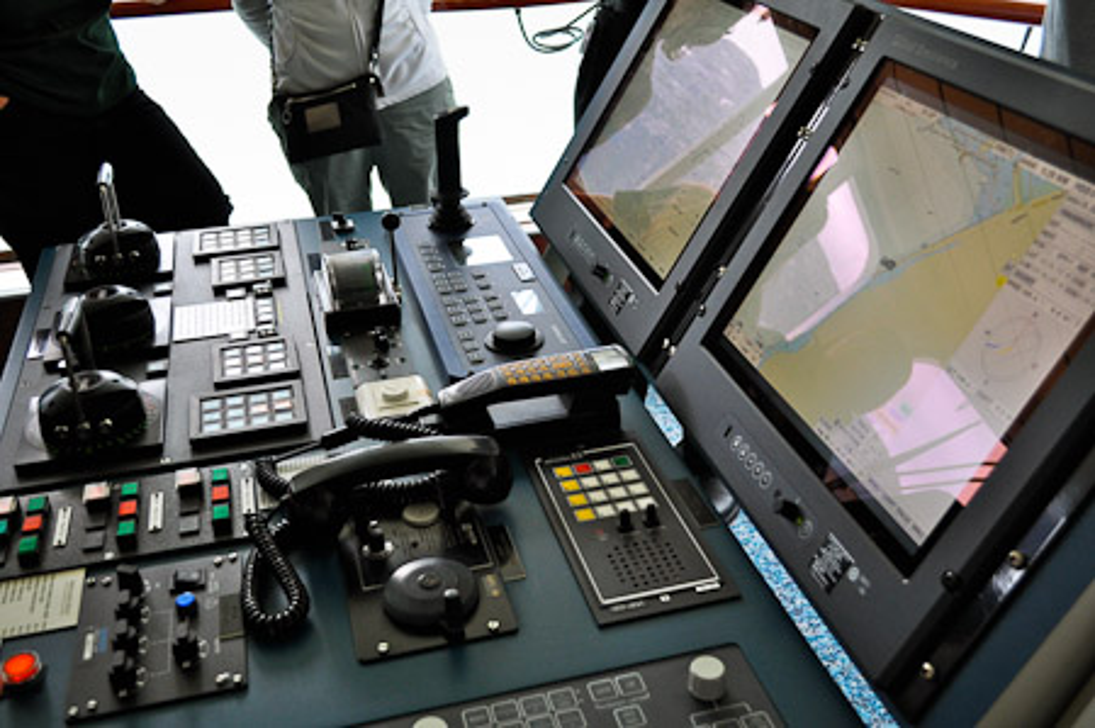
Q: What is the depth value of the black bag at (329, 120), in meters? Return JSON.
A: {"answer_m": 3.55}
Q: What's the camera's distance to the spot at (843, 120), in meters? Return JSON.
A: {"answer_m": 2.17}
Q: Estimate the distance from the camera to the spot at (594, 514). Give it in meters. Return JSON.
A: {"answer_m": 2.21}
